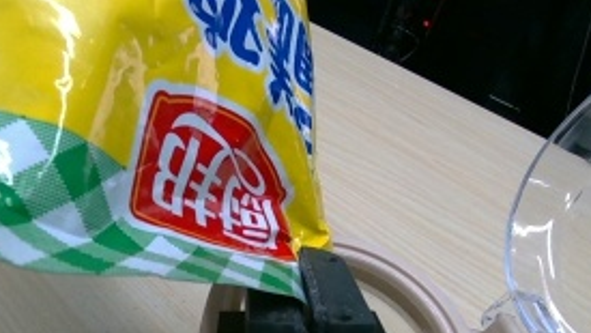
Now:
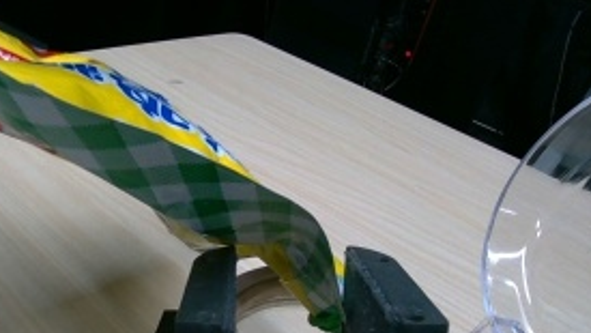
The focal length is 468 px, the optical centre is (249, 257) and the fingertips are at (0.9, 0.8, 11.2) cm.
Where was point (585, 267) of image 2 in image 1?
out of view
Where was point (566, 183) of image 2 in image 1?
[590, 164]
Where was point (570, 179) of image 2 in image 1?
out of view
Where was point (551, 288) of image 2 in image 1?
[574, 265]
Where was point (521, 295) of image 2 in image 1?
[544, 270]
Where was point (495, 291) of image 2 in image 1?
[519, 263]
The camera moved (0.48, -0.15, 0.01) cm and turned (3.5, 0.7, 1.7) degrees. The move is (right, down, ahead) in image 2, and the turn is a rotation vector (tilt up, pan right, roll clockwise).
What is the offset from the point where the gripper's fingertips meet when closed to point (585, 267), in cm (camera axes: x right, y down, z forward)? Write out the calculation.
In image 1: out of view, so can't triangulate
Estimated depth ≈ 12.8 cm
Right of the camera = (x - centre x) · depth / focal length = (585 - 249) · 12.8 / 468 = 9.2 cm
Down from the camera = (y - centre y) · depth / focal length = (267 - 257) · 12.8 / 468 = 0.3 cm
From the fingertips = (right, down, depth) - fingertips = (9.2, 0.3, 12.8) - (0.9, 0.8, 11.2) = (8.3, -0.5, 1.6) cm
Would the fingertips close on that exact spot? no
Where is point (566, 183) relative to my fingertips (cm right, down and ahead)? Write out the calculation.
In image 1: (590, 164)
Lens distortion: small
Corrected for the turn = (590, 164) rotated by (-3.5, -0.7, -1.7) degrees = (575, 184)
Parallax in x = 575 - 566 = 9 px, too small to triangulate
Estimated depth ≈ 13.1 cm
Right of the camera = (x - centre x) · depth / focal length = (566 - 249) · 13.1 / 468 = 8.9 cm
Down from the camera = (y - centre y) · depth / focal length = (183 - 257) · 13.1 / 468 = -2.1 cm
From the fingertips = (right, down, depth) - fingertips = (8.9, -2.1, 13.1) - (0.9, 0.8, 11.2) = (8.0, -2.9, 1.9) cm
Would the fingertips close on that exact spot? no
